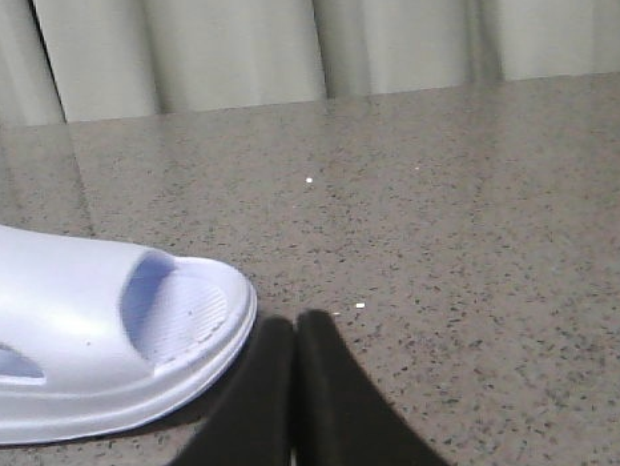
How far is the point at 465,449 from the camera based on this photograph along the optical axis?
0.718ft

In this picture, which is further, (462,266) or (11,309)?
(462,266)

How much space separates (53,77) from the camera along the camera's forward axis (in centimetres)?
63.5

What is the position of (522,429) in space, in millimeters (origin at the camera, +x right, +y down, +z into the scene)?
(70, 65, 224)

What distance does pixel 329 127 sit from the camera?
0.538 metres

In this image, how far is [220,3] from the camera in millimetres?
603

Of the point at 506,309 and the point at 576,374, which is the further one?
the point at 506,309

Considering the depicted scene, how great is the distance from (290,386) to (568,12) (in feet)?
1.909

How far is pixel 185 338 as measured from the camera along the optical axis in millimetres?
258

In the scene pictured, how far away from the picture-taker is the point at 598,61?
23.35 inches

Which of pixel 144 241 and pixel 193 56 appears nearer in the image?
pixel 144 241

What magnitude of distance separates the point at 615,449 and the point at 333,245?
17.3 centimetres

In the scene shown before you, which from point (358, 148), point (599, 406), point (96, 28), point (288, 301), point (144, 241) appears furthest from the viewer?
point (96, 28)

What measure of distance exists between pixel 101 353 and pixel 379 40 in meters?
0.448

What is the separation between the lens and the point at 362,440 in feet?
0.252

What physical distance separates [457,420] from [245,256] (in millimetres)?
156

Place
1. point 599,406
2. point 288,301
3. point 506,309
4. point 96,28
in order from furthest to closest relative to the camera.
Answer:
point 96,28 → point 288,301 → point 506,309 → point 599,406

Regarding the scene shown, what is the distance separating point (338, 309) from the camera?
0.974 feet

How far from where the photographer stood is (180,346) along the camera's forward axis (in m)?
0.251

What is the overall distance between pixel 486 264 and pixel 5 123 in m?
0.539

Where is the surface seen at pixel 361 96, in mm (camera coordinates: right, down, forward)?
(49, -130, 612)

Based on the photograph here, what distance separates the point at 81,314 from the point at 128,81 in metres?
0.433

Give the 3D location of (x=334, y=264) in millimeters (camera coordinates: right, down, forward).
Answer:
(13, 16, 334)
